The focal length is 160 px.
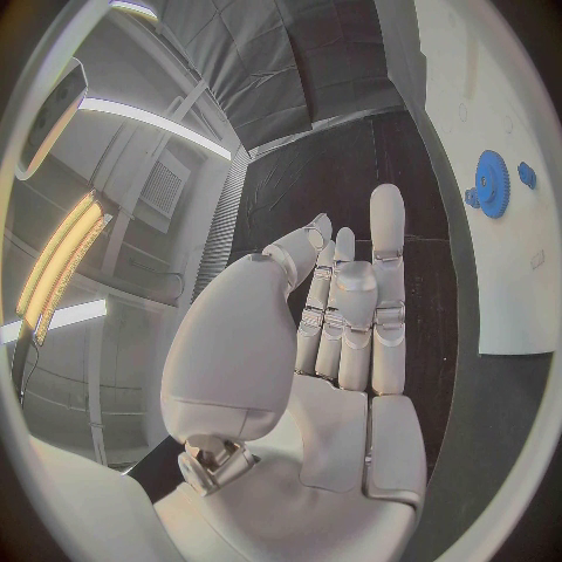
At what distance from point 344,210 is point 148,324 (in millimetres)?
1824

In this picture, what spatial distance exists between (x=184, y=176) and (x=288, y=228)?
157.9cm

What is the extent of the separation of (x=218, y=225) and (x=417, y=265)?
1.406m

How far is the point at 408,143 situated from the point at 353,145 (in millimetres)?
332

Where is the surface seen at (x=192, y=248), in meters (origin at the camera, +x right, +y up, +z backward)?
(-0.896, 0.263, -1.403)

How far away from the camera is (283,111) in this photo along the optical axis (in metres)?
0.852

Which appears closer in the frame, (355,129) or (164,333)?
(355,129)

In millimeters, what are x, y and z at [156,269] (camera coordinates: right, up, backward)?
(-1366, 105, -1382)

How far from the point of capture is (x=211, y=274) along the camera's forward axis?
1.174m

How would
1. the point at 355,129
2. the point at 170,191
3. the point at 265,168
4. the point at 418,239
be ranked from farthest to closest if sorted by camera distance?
the point at 170,191 → the point at 265,168 → the point at 355,129 → the point at 418,239

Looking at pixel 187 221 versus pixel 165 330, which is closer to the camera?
pixel 165 330

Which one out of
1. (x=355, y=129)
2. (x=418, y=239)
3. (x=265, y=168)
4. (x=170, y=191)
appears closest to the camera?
(x=418, y=239)

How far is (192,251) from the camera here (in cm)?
139.4

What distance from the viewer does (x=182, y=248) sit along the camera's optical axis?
4.868ft

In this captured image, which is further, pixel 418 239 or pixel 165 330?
pixel 165 330

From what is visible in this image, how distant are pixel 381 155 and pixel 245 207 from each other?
951 mm

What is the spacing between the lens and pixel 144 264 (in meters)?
1.291

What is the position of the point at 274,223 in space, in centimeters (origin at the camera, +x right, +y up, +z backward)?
(-5.4, 28.8, -93.9)

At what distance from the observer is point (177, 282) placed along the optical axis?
138.2 cm

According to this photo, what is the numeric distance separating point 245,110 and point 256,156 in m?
0.380

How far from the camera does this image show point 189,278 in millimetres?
1332

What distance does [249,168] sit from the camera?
1236mm

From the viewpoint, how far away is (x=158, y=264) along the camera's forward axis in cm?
140.2
